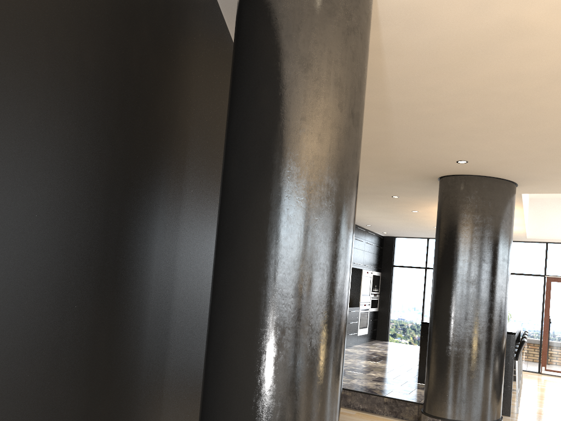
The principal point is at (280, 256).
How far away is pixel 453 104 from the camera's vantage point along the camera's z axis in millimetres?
3178

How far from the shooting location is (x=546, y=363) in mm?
9929

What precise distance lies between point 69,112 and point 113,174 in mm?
256

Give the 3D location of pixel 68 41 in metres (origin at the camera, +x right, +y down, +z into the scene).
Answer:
(-0.46, -0.47, 1.05)

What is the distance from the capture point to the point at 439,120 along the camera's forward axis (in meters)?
3.51

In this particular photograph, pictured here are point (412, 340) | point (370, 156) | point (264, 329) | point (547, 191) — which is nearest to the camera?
point (264, 329)

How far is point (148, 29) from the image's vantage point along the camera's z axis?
1461 mm

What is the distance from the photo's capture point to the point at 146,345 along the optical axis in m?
1.66

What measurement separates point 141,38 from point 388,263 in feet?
35.0

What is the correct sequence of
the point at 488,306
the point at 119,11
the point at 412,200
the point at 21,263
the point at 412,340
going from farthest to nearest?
the point at 412,340 > the point at 412,200 > the point at 488,306 > the point at 119,11 > the point at 21,263

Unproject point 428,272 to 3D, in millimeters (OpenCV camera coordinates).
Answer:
(3438, 356, 11262)

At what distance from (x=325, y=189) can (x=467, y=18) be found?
3.83 feet

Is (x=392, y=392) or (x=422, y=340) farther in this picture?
(x=422, y=340)

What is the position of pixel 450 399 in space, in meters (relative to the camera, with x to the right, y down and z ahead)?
(1.73, 1.46, 4.92)

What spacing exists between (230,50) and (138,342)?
5.49 ft

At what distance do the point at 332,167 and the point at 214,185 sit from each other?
859 millimetres

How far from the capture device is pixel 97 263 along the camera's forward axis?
1.26 m

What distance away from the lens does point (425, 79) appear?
284cm

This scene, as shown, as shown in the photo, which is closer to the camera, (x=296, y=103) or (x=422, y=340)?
(x=296, y=103)

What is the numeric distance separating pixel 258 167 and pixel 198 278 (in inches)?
29.7

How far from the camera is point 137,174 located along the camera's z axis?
57.9 inches

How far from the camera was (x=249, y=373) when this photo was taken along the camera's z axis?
1.68 m

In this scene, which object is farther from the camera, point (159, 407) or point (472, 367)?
point (472, 367)
